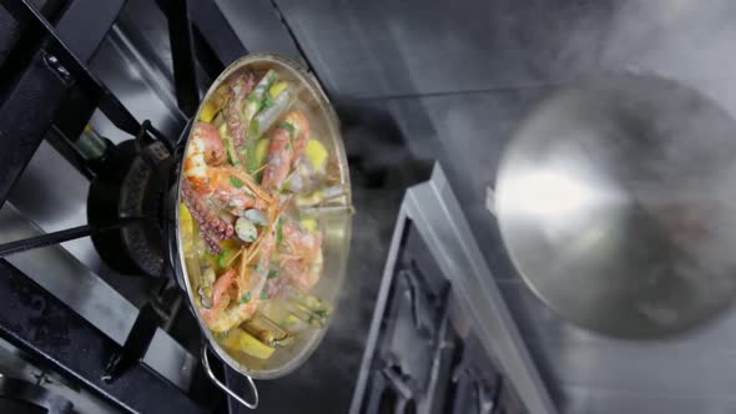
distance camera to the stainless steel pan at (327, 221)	118 centimeters.
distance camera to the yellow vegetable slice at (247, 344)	104 centimeters.
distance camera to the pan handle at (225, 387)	99 centimeters.
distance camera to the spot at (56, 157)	101 centimeters.
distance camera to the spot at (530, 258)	103 centimeters.
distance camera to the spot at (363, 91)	139 centimeters.
